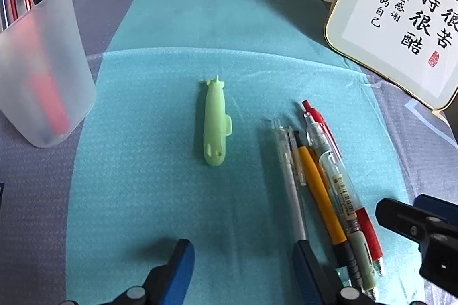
> Compared to the frosted plastic cup @ x=49, y=85, does the green fish-shaped pen @ x=218, y=127 lie to the left or the right in this wrist-camera image?
right
> To get the green fish-shaped pen @ x=218, y=127 over to the frosted plastic cup @ x=49, y=85, would it have to move closer to the camera or farther from the camera?
closer
> Hey, can you tell me if the green fish-shaped pen @ x=218, y=127 is narrower than 43 mm? True or false?
True
